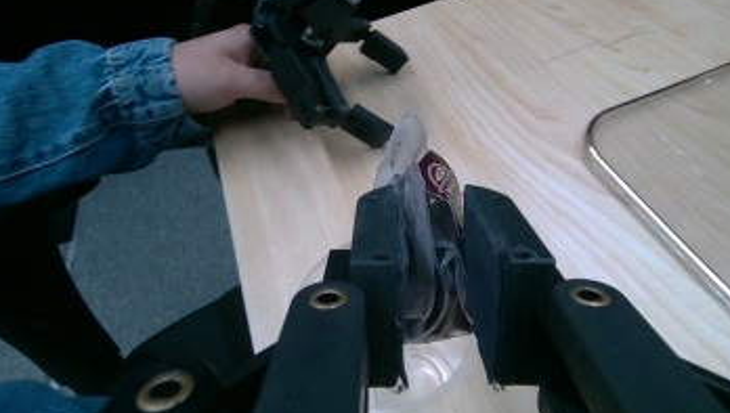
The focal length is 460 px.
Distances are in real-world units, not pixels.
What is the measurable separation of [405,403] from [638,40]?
362 millimetres

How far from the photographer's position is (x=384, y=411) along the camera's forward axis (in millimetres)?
234

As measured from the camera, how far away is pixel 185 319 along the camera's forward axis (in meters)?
0.408

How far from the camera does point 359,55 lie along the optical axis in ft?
1.435

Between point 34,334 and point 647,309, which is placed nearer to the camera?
point 647,309

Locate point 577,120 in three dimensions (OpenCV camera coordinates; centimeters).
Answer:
(16.2, -6.6, 33.5)

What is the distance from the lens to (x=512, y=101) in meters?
0.361

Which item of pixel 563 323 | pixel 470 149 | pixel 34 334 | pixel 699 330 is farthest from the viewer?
pixel 34 334

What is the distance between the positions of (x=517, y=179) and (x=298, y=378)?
283mm

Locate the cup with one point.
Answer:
(420, 403)

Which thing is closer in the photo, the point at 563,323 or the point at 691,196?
the point at 563,323

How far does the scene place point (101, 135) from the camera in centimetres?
32.6

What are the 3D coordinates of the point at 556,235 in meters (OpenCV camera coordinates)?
(0.120, 0.018, 0.279)

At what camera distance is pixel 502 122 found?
348 millimetres

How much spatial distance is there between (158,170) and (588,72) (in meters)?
1.263

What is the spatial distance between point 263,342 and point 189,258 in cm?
94.7

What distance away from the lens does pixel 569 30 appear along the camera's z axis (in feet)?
1.335

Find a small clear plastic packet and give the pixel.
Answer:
(424, 214)

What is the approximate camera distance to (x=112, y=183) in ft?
4.435
